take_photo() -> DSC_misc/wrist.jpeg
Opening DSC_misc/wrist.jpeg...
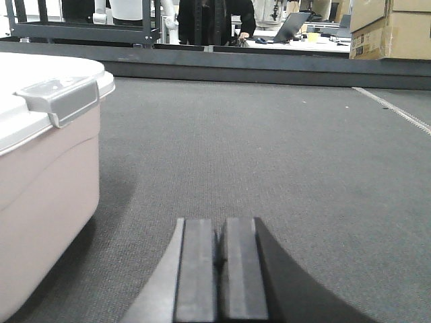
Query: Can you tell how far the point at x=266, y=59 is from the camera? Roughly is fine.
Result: 0.92 m
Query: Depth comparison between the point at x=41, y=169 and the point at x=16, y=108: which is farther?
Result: the point at x=41, y=169
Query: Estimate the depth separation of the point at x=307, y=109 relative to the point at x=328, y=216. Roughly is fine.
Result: 0.36 m
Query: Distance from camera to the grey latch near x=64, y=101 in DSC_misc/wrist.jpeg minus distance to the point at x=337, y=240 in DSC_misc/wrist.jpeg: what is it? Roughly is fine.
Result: -0.11 m
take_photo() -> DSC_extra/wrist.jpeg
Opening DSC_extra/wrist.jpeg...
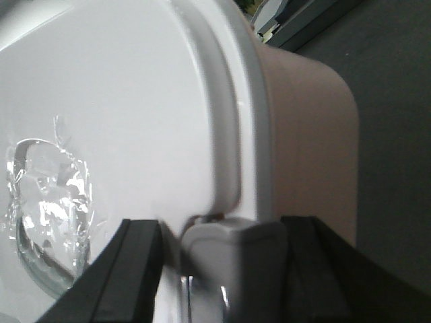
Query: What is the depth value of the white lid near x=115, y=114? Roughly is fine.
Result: 0.12 m
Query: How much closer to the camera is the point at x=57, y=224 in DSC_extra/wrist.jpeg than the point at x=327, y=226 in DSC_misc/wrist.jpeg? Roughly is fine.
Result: 0.21 m
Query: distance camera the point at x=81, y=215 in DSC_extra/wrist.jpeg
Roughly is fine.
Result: 0.14 m
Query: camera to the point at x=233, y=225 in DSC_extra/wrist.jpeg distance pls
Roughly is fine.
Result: 0.08 m
